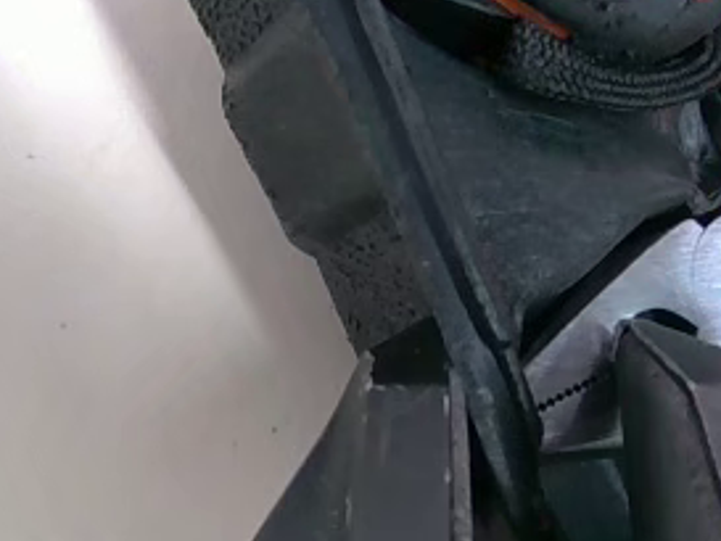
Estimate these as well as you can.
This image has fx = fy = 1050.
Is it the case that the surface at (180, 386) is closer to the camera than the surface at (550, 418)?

No.

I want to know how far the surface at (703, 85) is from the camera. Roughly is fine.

112 mm.

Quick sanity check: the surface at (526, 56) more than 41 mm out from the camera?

Yes.

